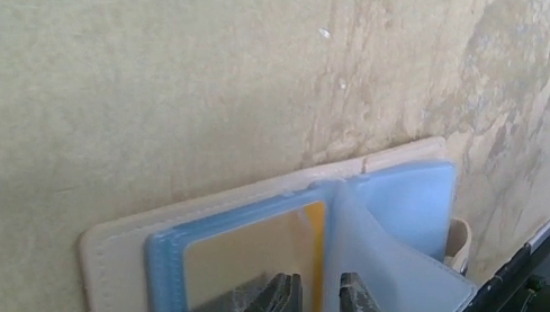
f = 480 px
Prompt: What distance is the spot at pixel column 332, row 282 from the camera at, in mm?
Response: 172 millimeters

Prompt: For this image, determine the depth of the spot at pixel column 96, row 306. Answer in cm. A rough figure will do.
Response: 13 centimeters

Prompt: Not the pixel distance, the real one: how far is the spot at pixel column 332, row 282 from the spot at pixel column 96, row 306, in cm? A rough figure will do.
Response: 8 centimeters

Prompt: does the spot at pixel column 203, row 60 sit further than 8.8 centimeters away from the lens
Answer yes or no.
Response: Yes

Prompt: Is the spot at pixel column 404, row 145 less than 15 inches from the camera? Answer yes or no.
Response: Yes

